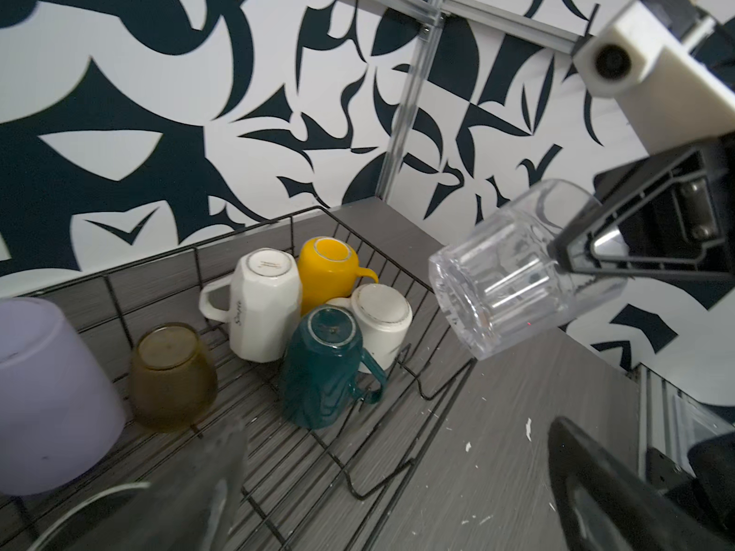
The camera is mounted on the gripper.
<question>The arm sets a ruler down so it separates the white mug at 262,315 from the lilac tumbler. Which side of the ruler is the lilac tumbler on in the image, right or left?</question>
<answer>left</answer>
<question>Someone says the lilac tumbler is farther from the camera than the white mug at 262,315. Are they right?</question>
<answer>no</answer>
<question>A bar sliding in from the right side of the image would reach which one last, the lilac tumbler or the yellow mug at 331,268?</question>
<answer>the lilac tumbler</answer>
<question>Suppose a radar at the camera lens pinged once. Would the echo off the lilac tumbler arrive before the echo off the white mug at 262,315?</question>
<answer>yes</answer>
